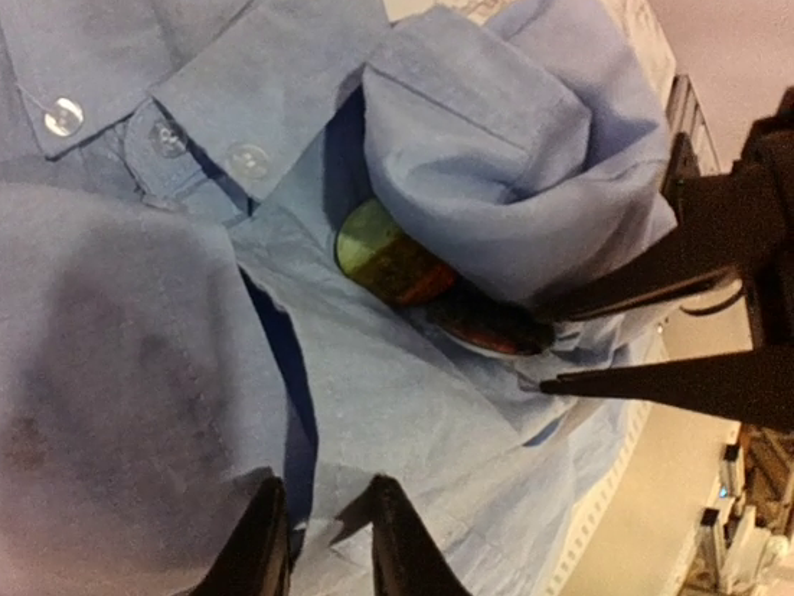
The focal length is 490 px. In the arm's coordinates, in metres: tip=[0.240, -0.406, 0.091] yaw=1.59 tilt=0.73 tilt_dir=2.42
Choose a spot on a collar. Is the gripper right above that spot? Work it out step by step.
Collar: pixel (273, 78)
Spot straight below the gripper: (330, 501)
Error right in the image ≈ 0.010 m, ignoring height (the point only appears left of the landing spot because of the viewpoint)
Error up in the image ≈ 0.111 m
Image right, in the arm's axes = (cos(yaw), sin(yaw)) = (cos(1.59), sin(1.59)) = (-0.019, 1.000)
Image up, in the arm's axes = (-sin(yaw), cos(yaw)) = (-1.000, -0.019)
Move = error right · image right + error up · image up = 0.010 · (-0.019, 1.000) + 0.111 · (-1.000, -0.019) = (-0.111, 0.008) m
Target = tip + move = (0.240, -0.406) + (-0.111, 0.008) = (0.129, -0.398) m
Length of the move = √((-0.111)² + 0.008²) = 0.111 m
Lined up (within 0.02 m)? 0.111 ≥ 0.02, so no
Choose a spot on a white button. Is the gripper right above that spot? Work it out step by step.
White button: pixel (65, 116)
Spot straight below the gripper: (330, 501)
Error right in the image ≈ -0.053 m
Error up in the image ≈ 0.093 m
Image right, in the arm's axes = (cos(yaw), sin(yaw)) = (cos(1.59), sin(1.59)) = (-0.019, 1.000)
Image up, in the arm's axes = (-sin(yaw), cos(yaw)) = (-1.000, -0.019)
Move = error right · image right + error up · image up = -0.053 · (-0.019, 1.000) + 0.093 · (-1.000, -0.019) = (-0.092, -0.055) m
Target = tip + move = (0.240, -0.406) + (-0.092, -0.055) = (0.148, -0.461) m
Length of the move = √((-0.092)² + (-0.055)²) = 0.107 m
Lined up (within 0.02 m)? 0.107 ≥ 0.02, so no
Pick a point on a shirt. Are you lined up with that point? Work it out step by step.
Shirt: pixel (123, 159)
Spot straight below the gripper: (330, 501)
Error right in the image ≈ -0.033 m
Error up in the image ≈ 0.082 m
Image right, in the arm's axes = (cos(yaw), sin(yaw)) = (cos(1.59), sin(1.59)) = (-0.019, 1.000)
Image up, in the arm's axes = (-sin(yaw), cos(yaw)) = (-1.000, -0.019)
Move = error right · image right + error up · image up = -0.033 · (-0.019, 1.000) + 0.082 · (-1.000, -0.019) = (-0.081, -0.035) m
Target = tip + move = (0.240, -0.406) + (-0.081, -0.035) = (0.159, -0.441) m
Length of the move = √((-0.081)² + (-0.035)²) = 0.088 m
Lined up (within 0.02 m)? 0.088 ≥ 0.02, so no
